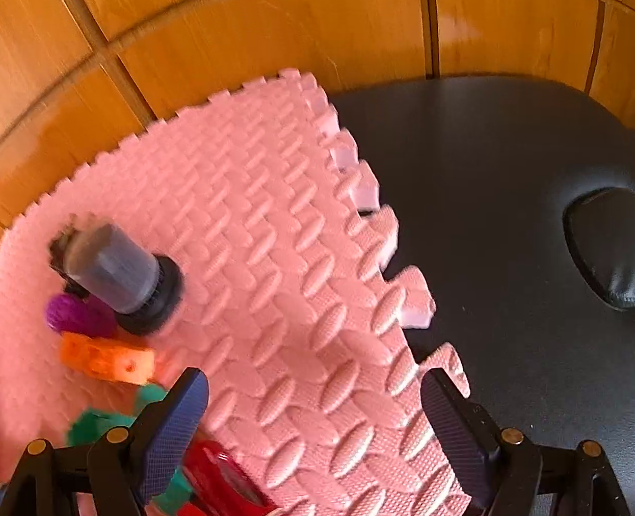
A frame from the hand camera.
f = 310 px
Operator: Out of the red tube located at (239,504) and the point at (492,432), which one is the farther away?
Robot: I'd go with the red tube located at (239,504).
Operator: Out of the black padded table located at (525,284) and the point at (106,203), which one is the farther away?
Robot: I'd go with the point at (106,203).
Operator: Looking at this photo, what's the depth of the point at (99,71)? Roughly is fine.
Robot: About 10 in.
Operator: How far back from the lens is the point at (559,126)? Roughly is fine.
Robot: The depth is 10 in.
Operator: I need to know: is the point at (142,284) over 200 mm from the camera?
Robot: no
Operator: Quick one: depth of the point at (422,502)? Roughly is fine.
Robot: About 4 in from the camera.
